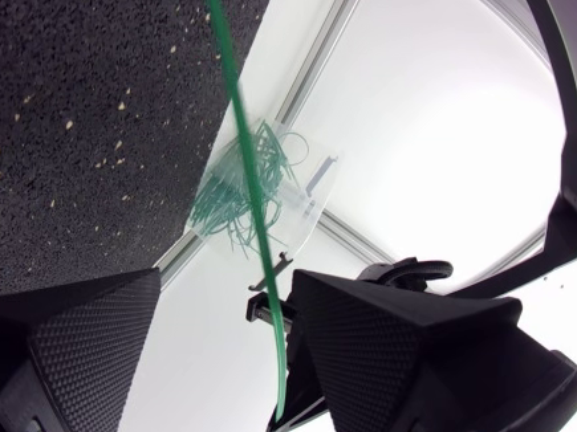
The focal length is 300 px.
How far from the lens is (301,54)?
20.92 inches

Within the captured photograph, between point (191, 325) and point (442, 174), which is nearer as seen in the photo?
point (191, 325)

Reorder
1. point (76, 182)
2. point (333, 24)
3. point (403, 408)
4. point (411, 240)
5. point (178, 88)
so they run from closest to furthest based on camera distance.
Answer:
point (403, 408), point (76, 182), point (178, 88), point (333, 24), point (411, 240)

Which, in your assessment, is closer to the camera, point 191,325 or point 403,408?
point 403,408

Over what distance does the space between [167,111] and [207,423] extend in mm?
530

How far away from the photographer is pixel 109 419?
0.219 feet

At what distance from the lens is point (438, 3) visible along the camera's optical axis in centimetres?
43.6

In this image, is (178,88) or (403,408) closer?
(403,408)

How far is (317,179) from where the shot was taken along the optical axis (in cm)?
48.0

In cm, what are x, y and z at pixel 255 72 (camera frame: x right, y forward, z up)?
(-3.8, 36.5, 19.0)

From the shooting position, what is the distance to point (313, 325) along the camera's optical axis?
10.0 cm

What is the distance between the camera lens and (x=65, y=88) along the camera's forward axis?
0.100 meters

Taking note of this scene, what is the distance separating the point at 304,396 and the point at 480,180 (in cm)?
69.1

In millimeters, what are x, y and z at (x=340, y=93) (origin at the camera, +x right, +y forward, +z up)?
(126, 641, 274)

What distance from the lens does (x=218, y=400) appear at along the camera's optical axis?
0.485m

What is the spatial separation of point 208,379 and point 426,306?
558 mm

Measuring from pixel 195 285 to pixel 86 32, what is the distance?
572 mm

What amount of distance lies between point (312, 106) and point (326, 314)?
2.177 ft

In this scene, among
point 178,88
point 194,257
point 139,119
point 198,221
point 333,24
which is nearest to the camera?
point 139,119

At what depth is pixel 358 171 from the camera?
746 mm

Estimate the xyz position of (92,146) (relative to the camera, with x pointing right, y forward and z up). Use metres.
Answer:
(-0.113, 0.145, 0.040)

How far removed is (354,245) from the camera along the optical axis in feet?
2.780

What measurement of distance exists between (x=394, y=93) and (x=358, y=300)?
634 millimetres
